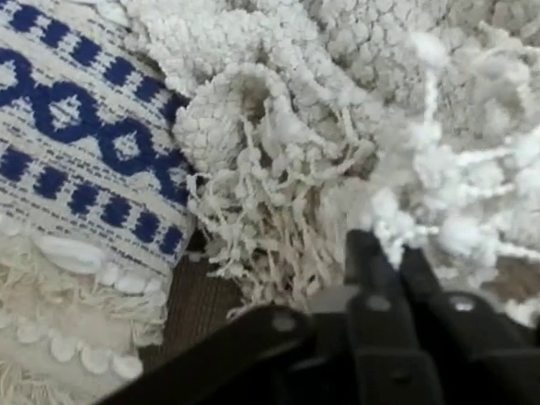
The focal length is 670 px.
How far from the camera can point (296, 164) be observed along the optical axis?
0.36m

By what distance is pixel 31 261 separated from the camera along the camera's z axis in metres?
0.39

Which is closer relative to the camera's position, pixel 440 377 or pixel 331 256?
pixel 440 377

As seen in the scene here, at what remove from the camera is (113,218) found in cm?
40.8

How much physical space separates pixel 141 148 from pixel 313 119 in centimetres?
12.0

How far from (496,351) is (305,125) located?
0.26 meters

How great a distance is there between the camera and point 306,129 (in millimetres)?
361

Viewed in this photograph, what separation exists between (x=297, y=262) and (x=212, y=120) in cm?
10.3

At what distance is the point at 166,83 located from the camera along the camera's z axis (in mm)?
419

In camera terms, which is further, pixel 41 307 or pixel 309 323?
pixel 41 307

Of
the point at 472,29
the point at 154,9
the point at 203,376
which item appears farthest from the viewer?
the point at 154,9

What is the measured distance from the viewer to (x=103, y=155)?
1.368 ft

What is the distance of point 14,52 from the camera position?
414 millimetres

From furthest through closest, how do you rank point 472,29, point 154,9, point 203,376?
point 154,9 > point 472,29 > point 203,376

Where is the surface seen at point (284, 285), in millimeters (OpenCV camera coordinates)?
(9, 53, 426)

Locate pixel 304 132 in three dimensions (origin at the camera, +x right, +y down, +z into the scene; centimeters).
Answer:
(1.8, -3.7, 35.9)

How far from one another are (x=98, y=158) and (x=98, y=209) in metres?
0.03

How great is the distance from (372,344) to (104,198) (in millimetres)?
321

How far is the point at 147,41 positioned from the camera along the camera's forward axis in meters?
0.41

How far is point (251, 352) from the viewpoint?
0.364 ft

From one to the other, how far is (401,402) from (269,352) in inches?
1.04

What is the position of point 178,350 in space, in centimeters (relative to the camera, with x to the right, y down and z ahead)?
(-6.2, 9.9, 45.0)

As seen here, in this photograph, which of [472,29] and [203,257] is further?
[203,257]
